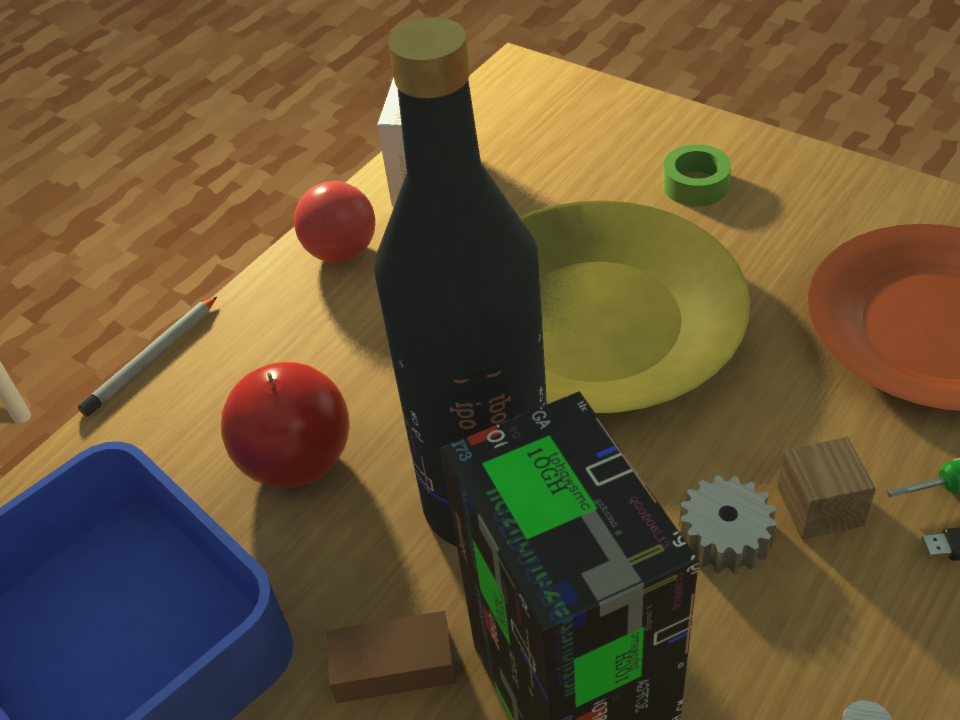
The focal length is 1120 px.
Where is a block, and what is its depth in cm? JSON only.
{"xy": [389, 657], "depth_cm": 56.5}
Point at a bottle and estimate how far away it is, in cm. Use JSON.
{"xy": [453, 269], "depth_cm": 48.1}
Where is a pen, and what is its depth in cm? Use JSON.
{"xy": [145, 358], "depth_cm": 73.9}
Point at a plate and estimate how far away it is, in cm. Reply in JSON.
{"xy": [633, 303], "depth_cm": 74.3}
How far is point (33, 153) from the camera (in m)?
2.273
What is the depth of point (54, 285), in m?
1.994
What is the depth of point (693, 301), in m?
0.734
